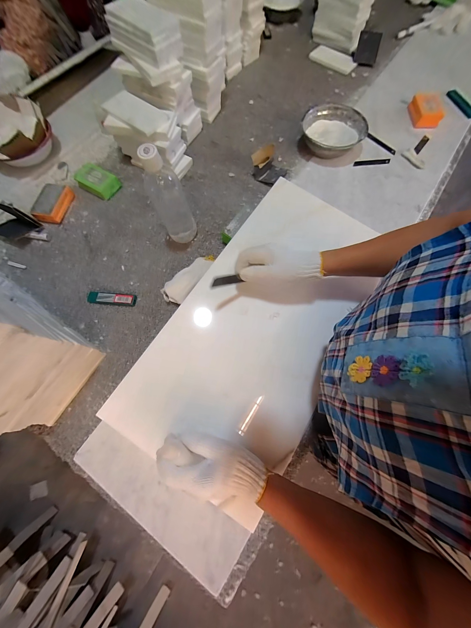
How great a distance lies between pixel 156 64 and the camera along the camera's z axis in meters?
0.48

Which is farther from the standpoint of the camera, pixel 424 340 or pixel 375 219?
pixel 375 219

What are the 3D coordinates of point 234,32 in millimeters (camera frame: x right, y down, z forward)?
(-5, -874, 679)

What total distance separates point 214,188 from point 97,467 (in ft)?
2.12

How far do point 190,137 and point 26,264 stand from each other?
54.1 centimetres

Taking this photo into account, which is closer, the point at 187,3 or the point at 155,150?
the point at 155,150

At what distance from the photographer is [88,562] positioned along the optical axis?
93.6 cm

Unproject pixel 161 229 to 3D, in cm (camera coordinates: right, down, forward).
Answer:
(-18.1, -20.6, 53.5)

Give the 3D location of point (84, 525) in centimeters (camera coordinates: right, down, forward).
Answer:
(-72.7, 102.1, 105.5)

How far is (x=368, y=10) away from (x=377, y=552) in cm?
142.9

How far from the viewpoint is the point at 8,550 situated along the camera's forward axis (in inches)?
30.50

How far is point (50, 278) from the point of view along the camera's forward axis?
501 mm

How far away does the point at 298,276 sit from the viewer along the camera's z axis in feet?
1.17

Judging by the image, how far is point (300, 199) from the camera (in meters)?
0.50

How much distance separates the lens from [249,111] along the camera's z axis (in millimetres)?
679

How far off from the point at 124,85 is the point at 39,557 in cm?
156.9

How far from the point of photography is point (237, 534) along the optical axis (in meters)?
0.34

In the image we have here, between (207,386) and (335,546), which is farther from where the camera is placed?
(207,386)

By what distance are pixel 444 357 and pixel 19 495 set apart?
1.75 meters

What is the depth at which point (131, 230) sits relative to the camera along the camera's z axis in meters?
0.54

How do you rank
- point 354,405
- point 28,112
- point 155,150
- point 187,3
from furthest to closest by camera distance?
1. point 28,112
2. point 187,3
3. point 155,150
4. point 354,405

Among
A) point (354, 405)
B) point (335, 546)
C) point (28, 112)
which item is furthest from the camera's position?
point (28, 112)

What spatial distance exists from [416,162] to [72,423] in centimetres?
100.1
